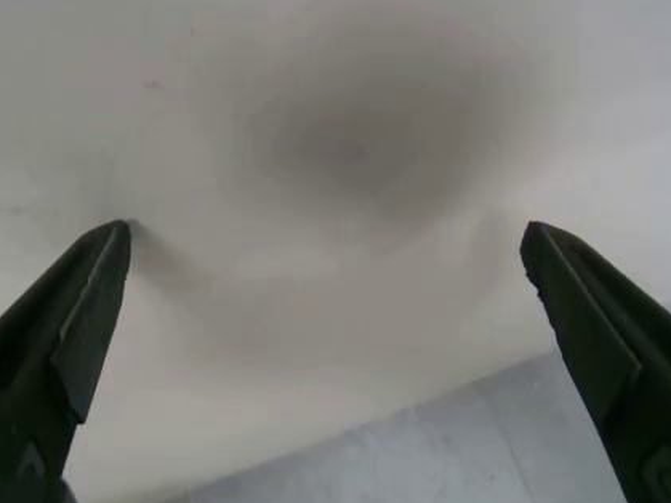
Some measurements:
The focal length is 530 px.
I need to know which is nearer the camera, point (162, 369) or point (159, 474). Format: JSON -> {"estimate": "point (162, 369)"}
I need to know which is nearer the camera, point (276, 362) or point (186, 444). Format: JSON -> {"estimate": "point (276, 362)"}
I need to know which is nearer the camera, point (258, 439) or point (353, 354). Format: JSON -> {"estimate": "point (353, 354)"}
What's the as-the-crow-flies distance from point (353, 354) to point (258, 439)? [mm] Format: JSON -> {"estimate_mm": 134}
